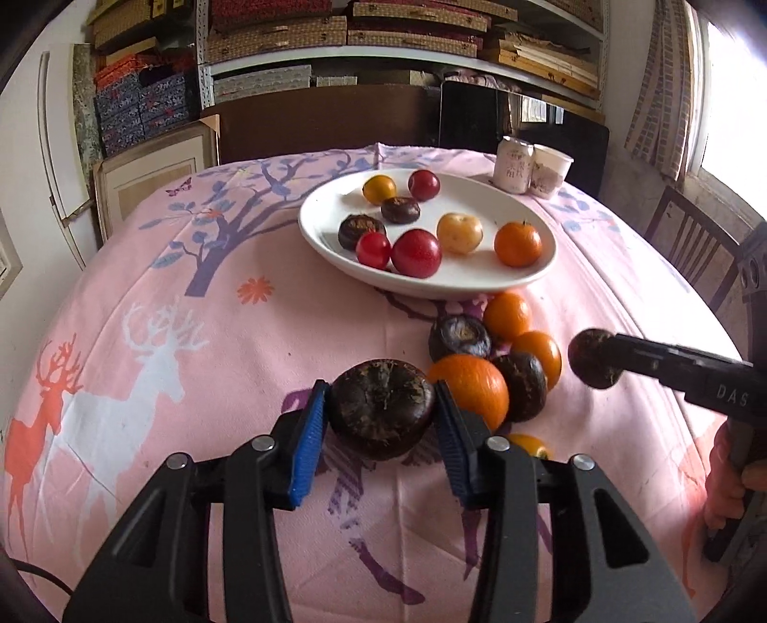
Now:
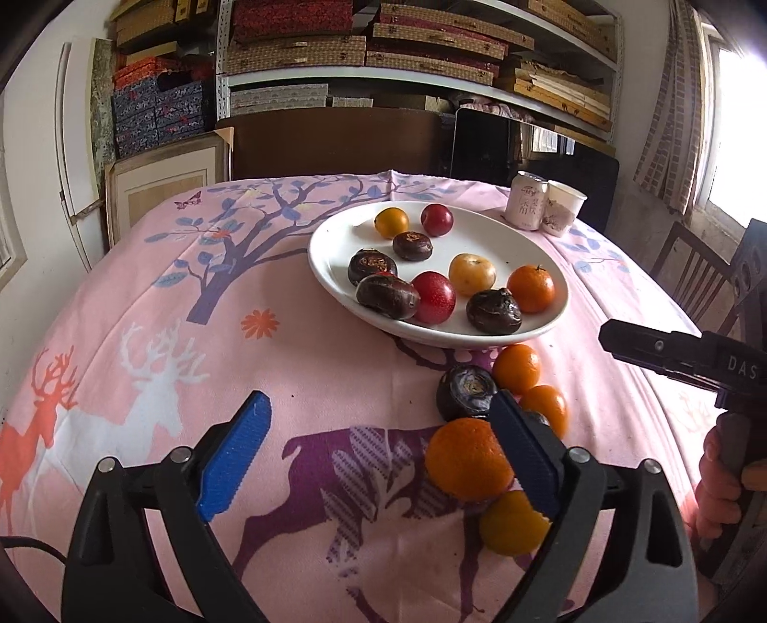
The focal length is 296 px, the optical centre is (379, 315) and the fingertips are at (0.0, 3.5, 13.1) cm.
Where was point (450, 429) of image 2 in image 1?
[443, 370]
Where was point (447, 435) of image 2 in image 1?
[441, 377]
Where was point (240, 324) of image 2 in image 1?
[236, 292]
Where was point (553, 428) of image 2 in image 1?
[544, 371]
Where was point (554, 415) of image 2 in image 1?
[547, 358]
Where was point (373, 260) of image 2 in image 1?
[362, 223]
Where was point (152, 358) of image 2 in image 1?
[153, 333]
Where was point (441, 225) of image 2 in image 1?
[428, 190]
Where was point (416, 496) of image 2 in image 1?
[414, 443]
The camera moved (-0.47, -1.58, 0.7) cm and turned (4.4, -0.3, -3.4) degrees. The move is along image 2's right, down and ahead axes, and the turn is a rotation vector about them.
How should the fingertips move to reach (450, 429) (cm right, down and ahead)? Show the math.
Match in image 1: (443, 370)
Lens distortion: too large to triangulate
Depth by eye ≈ 12.9 cm
Right of the camera ≈ 3.3 cm
Down from the camera ≈ 5.3 cm
Offset = (right, down, depth) - fingertips = (3.3, 5.3, 12.9) - (0.0, 3.5, 13.1) = (3.3, 1.8, -0.2) cm
Would the fingertips close on that exact spot? maybe
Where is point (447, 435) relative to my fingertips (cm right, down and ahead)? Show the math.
Match in image 1: (441, 377)
Lens distortion: too large to triangulate
Depth by eye ≈ 12.6 cm
Right of the camera ≈ 3.1 cm
Down from the camera ≈ 5.5 cm
Offset = (right, down, depth) - fingertips = (3.1, 5.5, 12.6) - (0.0, 3.5, 13.1) = (3.1, 2.0, -0.5) cm
Would the fingertips close on that exact spot? no
